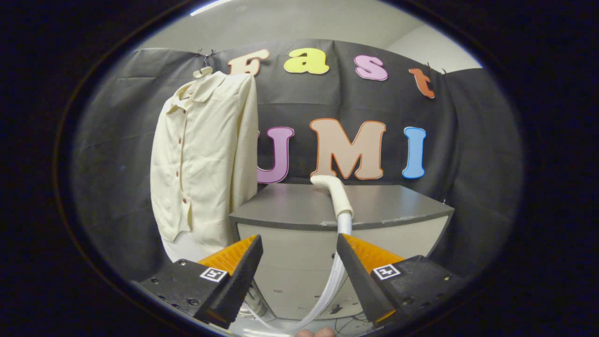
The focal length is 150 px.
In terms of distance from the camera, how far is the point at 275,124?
641mm

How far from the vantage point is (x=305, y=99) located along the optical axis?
24.14 inches

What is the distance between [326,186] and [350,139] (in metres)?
0.31

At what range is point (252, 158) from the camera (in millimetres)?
374

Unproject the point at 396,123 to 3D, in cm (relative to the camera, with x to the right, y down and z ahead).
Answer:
(45.2, -28.5, 60.6)

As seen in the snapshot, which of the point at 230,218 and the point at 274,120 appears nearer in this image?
the point at 230,218

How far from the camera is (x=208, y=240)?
0.30 metres

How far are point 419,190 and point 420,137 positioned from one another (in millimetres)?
328

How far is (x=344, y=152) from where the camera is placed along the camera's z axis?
2.129ft

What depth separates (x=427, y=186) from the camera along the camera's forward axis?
0.65 meters

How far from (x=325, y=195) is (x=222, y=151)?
11.84 inches

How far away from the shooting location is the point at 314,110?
620mm

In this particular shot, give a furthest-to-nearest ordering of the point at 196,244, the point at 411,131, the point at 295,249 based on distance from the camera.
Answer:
1. the point at 411,131
2. the point at 196,244
3. the point at 295,249

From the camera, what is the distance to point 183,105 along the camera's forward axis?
0.30 meters

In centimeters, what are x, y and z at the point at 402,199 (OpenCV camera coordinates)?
(28.7, 8.2, 37.4)

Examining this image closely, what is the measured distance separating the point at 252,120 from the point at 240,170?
14.5 centimetres

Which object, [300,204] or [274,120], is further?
[274,120]

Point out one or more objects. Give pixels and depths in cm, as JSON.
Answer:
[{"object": "cream shirt", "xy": [203, 159], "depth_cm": 30.9}, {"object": "garment steamer", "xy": [333, 191], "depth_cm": 36.1}]
